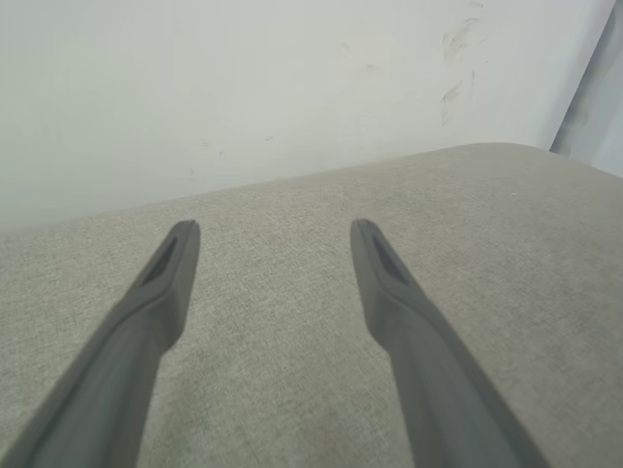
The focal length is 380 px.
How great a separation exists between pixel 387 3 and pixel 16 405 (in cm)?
56.8

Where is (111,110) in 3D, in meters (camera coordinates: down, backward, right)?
(-0.127, -0.374, -0.207)

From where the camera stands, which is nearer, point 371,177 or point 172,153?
point 371,177

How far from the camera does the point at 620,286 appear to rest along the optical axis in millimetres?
256

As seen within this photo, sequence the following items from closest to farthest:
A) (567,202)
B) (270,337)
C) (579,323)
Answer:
(270,337), (579,323), (567,202)

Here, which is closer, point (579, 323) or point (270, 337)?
point (270, 337)

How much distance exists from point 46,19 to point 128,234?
22.7 centimetres

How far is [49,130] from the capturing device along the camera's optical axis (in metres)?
0.35

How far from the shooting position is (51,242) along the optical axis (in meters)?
0.23

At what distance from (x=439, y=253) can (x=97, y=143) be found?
350mm

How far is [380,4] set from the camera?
19.64 inches

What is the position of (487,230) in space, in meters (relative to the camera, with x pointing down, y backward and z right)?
(-0.003, -0.296, 0.131)

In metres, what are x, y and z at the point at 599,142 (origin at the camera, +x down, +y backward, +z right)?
(-0.227, -0.963, 0.717)

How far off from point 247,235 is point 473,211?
18.8 centimetres

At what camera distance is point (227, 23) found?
0.40m

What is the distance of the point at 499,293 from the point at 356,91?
40.0cm

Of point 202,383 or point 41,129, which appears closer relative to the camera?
point 202,383

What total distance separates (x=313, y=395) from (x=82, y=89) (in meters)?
0.36

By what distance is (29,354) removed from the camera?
0.525 ft

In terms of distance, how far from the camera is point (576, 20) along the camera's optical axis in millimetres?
776

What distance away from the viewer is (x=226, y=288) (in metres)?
0.21

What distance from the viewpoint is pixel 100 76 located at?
0.35 metres

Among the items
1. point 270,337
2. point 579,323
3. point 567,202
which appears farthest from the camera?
point 567,202
